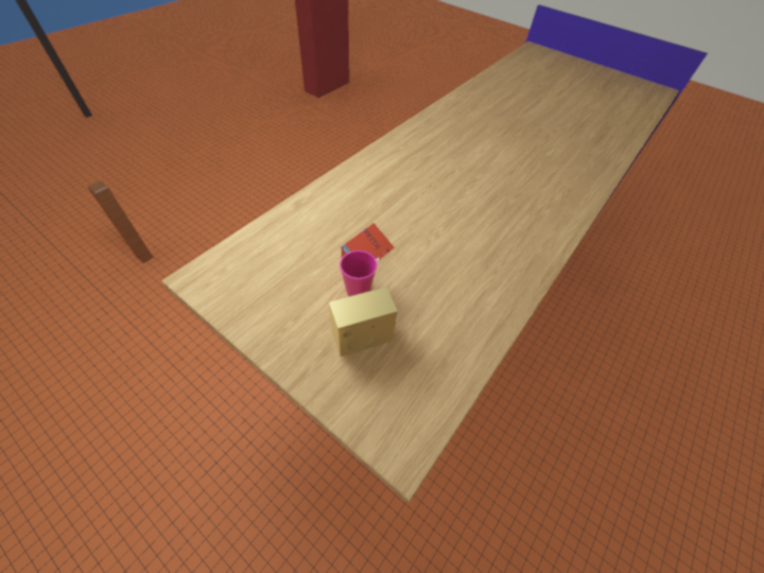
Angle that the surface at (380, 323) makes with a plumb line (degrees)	0 degrees
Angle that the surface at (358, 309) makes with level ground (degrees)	0 degrees
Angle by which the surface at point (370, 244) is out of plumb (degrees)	62 degrees
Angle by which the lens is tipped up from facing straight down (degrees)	37 degrees
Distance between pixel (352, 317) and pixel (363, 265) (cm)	17.5 cm
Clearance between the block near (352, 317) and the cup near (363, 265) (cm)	4.6 cm
